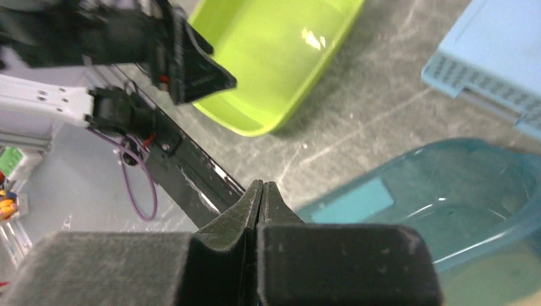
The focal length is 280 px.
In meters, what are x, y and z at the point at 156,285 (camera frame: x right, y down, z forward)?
(-0.013, 0.014, 0.030)

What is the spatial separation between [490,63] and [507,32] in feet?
0.137

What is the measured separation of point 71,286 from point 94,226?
2.480 feet

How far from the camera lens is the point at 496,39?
33.7 centimetres

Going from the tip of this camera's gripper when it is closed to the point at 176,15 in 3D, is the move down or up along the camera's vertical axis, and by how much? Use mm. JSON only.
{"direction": "up", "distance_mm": 140}

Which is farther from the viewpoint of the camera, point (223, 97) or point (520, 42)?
point (223, 97)

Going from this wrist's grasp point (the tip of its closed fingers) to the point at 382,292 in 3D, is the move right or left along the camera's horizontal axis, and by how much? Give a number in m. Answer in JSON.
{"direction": "right", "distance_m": 0.017}

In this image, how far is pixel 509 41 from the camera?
33.2cm

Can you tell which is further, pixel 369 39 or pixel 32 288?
pixel 369 39

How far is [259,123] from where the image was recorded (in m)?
0.530

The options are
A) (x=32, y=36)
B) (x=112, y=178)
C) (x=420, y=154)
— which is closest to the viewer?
(x=32, y=36)

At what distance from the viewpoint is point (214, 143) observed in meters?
0.562

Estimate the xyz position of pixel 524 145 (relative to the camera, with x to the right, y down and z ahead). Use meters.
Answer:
(0.346, -0.008, 0.380)

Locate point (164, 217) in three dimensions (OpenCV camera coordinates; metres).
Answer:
(-0.231, 0.136, 0.575)

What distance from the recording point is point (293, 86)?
51.7cm

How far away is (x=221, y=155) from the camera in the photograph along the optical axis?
1.812ft

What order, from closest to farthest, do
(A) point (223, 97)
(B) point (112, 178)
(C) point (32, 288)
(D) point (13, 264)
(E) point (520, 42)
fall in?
(C) point (32, 288) < (E) point (520, 42) < (A) point (223, 97) < (B) point (112, 178) < (D) point (13, 264)

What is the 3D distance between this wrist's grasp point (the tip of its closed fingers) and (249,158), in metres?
0.383

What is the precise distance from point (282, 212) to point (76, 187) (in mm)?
778

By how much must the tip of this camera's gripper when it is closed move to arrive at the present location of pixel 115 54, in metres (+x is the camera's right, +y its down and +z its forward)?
(-0.154, -0.116, 0.125)

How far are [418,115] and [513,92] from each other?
0.390ft

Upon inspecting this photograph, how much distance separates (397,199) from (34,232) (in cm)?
88.9

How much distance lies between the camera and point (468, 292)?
1.245 ft

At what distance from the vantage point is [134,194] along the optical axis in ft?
2.019

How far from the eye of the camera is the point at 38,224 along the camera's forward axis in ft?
2.367

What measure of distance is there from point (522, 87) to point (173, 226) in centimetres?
60.2

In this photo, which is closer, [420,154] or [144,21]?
[144,21]
